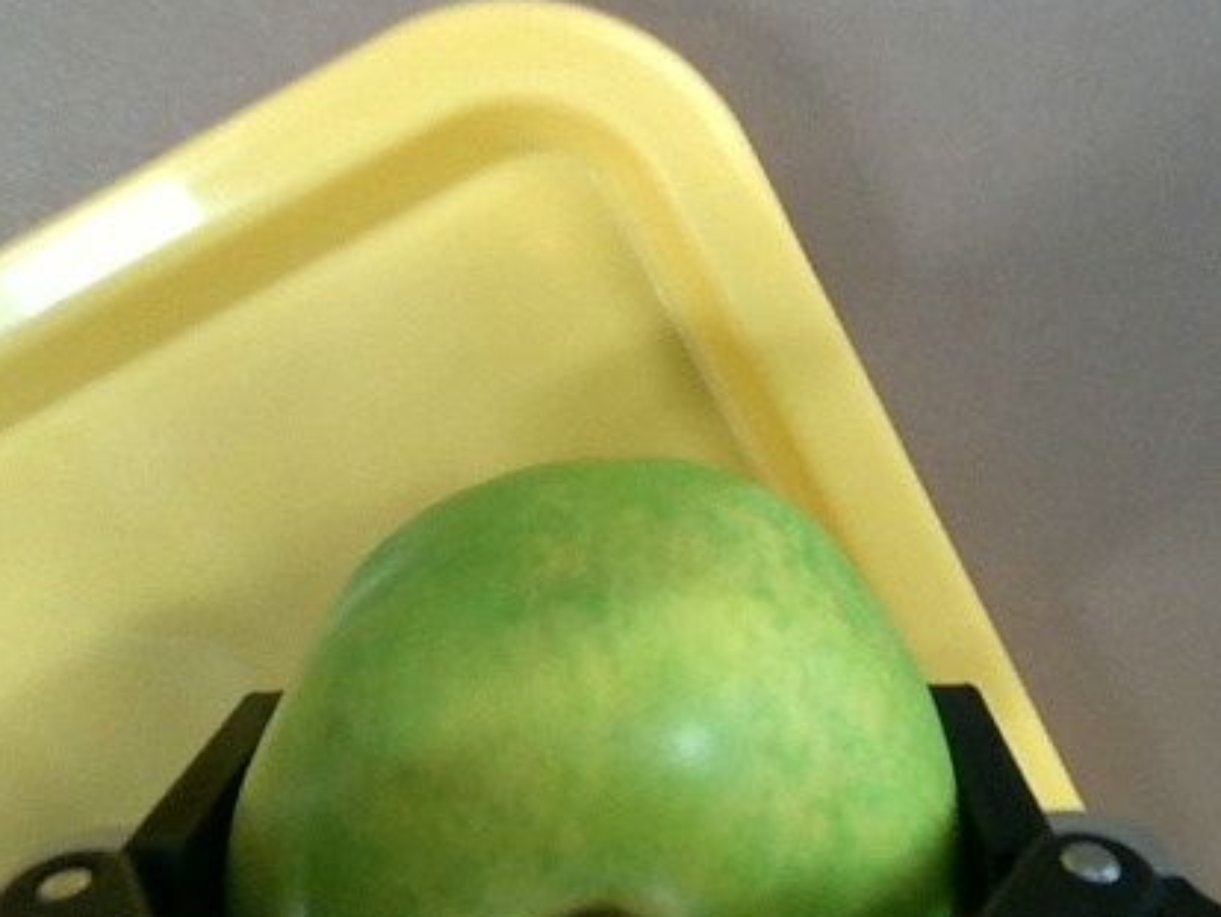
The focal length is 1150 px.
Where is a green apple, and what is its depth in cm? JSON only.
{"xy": [594, 726], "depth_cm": 10.6}
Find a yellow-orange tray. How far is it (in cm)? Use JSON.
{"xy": [89, 564], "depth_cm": 20.3}
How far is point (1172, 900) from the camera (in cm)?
10.4
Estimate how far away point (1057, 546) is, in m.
0.211
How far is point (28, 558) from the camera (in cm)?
20.3
